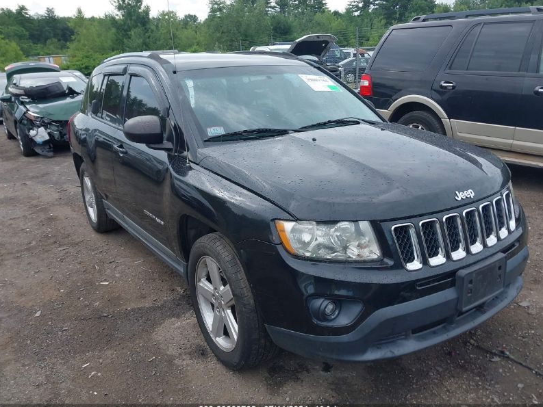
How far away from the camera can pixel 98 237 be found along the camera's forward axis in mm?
5156

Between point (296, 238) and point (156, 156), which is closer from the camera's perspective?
point (296, 238)

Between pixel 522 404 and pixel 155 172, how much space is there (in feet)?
8.56

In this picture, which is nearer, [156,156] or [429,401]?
[429,401]

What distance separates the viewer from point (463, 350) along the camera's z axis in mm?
2863

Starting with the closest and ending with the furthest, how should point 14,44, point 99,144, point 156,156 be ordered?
point 156,156 < point 99,144 < point 14,44

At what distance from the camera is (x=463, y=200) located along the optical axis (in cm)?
238

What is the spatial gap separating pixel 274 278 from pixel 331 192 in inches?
19.9

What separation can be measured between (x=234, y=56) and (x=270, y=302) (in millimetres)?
2296

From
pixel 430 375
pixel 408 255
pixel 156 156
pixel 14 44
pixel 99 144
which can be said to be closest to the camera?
pixel 408 255

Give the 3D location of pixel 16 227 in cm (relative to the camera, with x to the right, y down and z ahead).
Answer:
(-310, 29, 566)

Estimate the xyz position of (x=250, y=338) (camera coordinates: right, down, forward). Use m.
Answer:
(-0.11, 0.72, 2.47)

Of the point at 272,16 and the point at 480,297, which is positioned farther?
the point at 272,16

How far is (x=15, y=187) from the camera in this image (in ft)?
24.7

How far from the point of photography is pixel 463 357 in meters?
2.81

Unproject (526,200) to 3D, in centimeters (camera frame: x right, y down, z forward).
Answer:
(299, -4, 538)

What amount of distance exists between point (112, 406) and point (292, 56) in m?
3.09

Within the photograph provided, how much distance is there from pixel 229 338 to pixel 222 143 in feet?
3.98

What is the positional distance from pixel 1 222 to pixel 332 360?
17.0 feet

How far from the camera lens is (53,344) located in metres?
3.24

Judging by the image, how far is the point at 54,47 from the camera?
209 feet

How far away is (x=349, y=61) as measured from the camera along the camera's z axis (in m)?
19.5

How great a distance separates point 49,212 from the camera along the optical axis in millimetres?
6158
